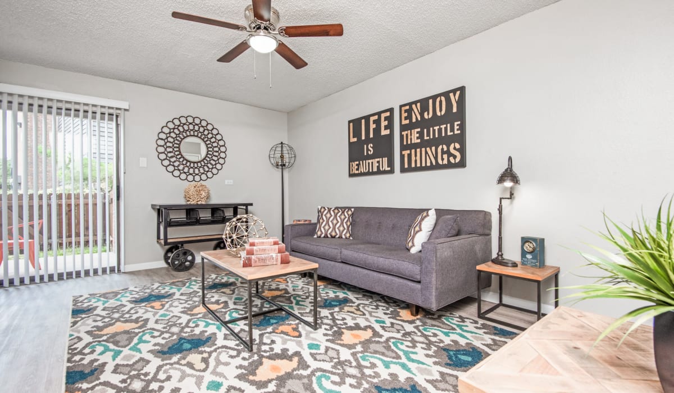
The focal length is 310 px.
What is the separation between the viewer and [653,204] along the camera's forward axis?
80.7 inches

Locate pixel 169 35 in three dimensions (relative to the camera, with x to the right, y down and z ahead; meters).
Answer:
(-1.58, -1.53, 2.94)

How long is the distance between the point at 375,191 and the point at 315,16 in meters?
2.13

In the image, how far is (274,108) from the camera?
5430mm

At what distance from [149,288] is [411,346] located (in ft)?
9.15

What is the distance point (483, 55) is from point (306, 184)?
3.22 meters

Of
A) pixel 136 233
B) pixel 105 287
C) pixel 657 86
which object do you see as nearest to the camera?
pixel 657 86

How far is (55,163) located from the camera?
3697 millimetres

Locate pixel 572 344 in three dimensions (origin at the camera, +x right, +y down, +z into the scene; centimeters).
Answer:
(77, 49, 102)

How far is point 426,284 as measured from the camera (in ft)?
7.64

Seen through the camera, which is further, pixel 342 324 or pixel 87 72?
pixel 87 72

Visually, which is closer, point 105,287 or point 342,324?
point 342,324

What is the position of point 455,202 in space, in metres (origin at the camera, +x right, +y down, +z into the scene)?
(1.21, 0.07, 3.15)

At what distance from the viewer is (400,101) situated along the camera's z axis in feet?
12.0

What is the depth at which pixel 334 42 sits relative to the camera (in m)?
3.09

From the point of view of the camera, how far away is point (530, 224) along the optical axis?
263 cm

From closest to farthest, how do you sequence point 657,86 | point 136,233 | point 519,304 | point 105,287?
1. point 657,86
2. point 519,304
3. point 105,287
4. point 136,233

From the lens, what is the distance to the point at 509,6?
253 centimetres

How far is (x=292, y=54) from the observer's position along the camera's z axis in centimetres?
266

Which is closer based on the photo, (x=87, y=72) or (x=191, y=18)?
(x=191, y=18)

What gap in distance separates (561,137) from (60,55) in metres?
5.00

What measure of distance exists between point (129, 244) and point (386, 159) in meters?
3.61

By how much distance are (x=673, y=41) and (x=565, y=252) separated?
1548mm
